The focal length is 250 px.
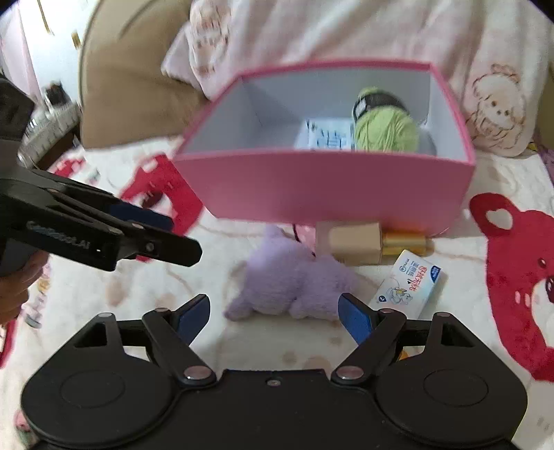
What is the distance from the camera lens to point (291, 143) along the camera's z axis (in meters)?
0.36

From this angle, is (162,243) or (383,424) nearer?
(383,424)

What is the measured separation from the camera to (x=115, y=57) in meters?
0.46

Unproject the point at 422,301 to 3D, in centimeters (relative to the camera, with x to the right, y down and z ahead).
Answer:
(12.3, 5.0, 18.1)

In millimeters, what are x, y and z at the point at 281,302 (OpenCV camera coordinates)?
(8, 51, 210)

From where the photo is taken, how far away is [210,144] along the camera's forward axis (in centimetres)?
30.2

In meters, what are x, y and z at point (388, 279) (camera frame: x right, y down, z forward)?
(0.100, 0.034, 0.203)

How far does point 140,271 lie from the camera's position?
0.983ft

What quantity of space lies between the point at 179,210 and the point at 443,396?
14.22 inches

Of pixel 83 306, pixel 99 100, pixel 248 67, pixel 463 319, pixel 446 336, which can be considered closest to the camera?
pixel 446 336

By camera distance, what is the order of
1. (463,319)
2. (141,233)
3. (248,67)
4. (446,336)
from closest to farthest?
(446,336), (141,233), (463,319), (248,67)

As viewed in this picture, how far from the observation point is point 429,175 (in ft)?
0.54

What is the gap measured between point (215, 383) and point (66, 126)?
1.65m

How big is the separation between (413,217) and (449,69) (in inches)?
9.30

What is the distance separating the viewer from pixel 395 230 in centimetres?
23.0

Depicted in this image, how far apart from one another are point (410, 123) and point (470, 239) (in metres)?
0.14

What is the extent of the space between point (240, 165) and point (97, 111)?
66.5 centimetres

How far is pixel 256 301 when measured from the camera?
21.7 centimetres

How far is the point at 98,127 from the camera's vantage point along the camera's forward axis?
0.58 metres

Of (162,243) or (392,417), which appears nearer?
(392,417)

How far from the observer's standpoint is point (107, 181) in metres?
0.48

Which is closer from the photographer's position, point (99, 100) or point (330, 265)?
point (330, 265)

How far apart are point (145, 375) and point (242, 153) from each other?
0.19m
